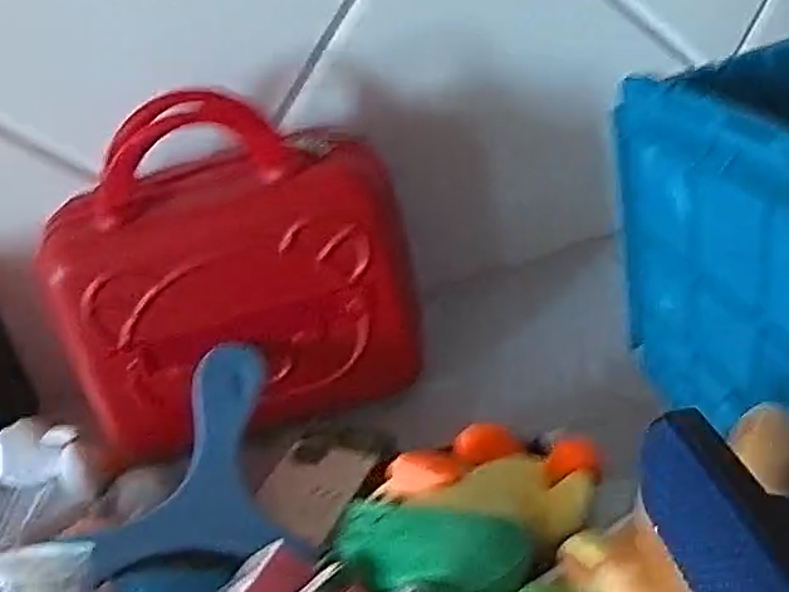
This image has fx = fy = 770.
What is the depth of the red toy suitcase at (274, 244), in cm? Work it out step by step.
True size: about 28.7 cm
Edge pixels: (50, 309), (396, 210)
Size in pixels = sqrt((396 - 50)^2 + (309 - 210)^2) = 360 px
Depth = focal length * true size / size in pixels = 770 * 28.7 / 360 = 61.4 cm
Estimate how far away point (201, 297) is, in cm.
59.7
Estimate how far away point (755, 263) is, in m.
0.328
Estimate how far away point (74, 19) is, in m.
0.681
